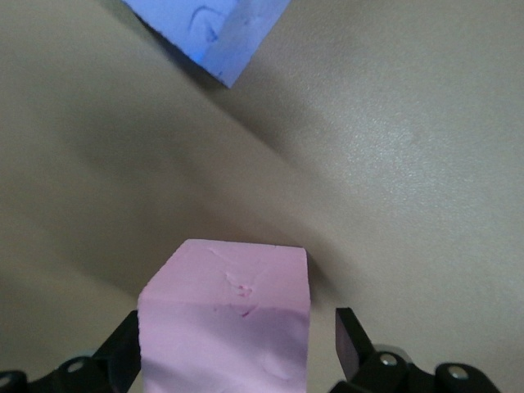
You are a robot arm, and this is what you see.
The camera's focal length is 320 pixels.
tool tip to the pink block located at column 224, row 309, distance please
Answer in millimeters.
Close to 63 mm.
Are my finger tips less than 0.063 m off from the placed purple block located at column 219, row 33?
no
